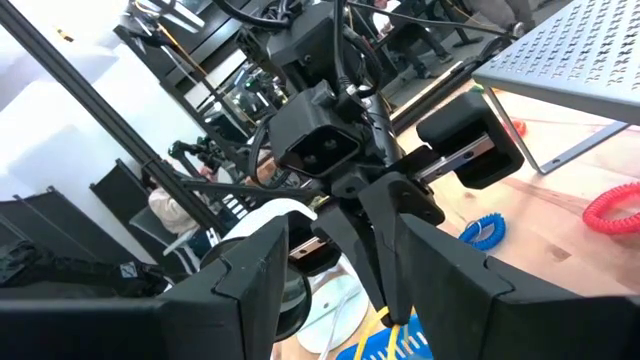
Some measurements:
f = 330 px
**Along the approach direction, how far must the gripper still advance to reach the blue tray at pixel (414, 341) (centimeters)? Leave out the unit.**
8.3

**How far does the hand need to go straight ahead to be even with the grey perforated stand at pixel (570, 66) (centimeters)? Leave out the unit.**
13.1

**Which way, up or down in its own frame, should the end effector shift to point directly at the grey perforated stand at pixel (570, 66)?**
up

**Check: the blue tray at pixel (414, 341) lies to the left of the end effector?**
no

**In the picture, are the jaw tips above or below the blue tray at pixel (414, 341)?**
above

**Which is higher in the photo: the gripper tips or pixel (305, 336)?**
the gripper tips

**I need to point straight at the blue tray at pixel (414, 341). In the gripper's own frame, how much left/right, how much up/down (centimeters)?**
5.9 right, then 13.8 down

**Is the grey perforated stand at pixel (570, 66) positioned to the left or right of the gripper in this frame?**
right

